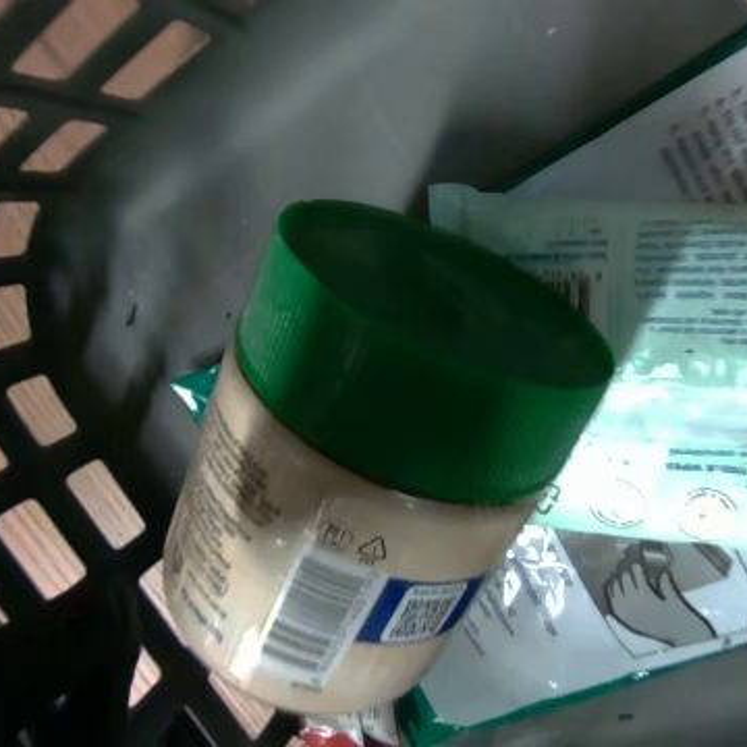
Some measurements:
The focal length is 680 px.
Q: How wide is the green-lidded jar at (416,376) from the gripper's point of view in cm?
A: around 5.6 cm
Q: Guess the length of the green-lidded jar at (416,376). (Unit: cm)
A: around 9.3 cm
